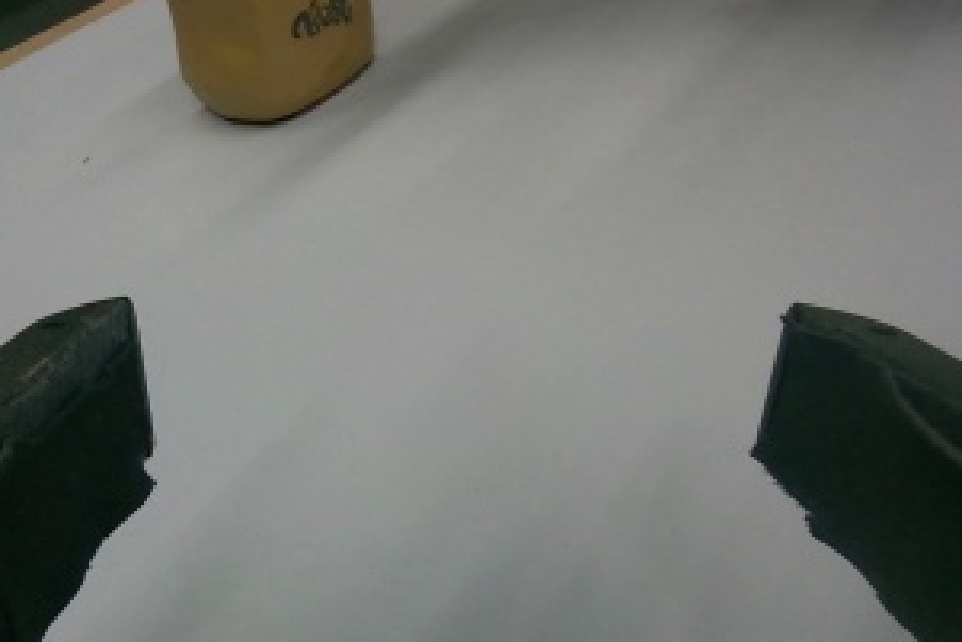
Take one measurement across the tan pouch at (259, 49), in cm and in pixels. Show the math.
Real size ≈ 7.9 cm
Endpoints: (180, 49), (372, 49)
Apparent size = 372 - 180 = 192 px
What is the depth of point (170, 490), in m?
0.165
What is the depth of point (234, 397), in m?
0.184
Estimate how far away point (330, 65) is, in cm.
28.0
